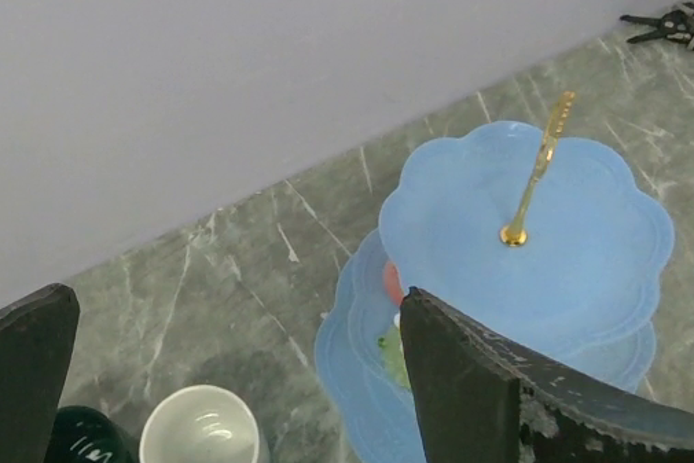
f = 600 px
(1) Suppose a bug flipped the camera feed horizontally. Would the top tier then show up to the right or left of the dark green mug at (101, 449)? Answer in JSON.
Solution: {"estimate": "left"}
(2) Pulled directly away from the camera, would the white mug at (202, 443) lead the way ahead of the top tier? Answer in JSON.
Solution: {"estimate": "yes"}
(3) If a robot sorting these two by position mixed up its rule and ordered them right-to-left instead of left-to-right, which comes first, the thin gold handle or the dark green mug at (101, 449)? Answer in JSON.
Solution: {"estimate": "the thin gold handle"}
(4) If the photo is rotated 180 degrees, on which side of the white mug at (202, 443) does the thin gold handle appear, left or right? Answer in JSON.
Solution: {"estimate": "left"}
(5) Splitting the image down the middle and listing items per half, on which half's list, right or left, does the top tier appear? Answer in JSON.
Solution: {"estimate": "right"}
